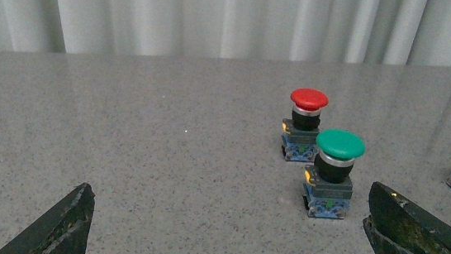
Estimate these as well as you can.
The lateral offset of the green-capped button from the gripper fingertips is 11 cm right.
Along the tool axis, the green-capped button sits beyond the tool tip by 14 cm.
